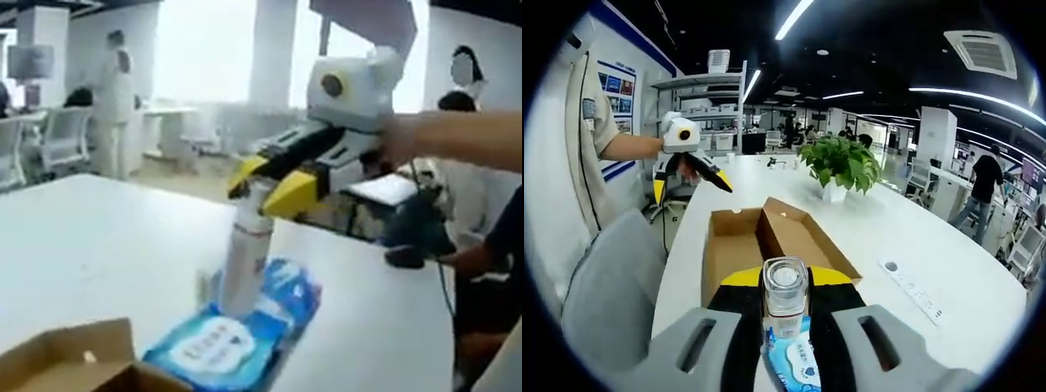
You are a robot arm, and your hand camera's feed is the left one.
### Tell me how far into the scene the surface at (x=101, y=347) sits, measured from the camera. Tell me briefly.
Estimated at 0.320 meters.

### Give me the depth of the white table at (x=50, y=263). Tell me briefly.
Approximately 0.613 meters.

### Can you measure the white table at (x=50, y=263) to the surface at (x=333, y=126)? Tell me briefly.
They're about 0.544 meters apart.

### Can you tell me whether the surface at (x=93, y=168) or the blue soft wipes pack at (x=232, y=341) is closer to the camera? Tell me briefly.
The blue soft wipes pack at (x=232, y=341), by the look of it.

